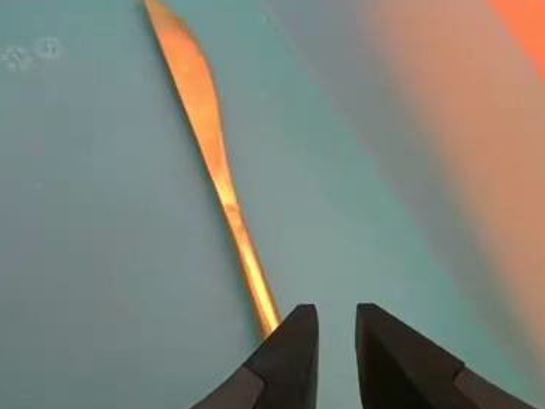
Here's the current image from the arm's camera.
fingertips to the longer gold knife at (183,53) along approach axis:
0.080 metres
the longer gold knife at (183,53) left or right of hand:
left
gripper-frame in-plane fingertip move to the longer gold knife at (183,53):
0.046 metres left; 0.059 metres up
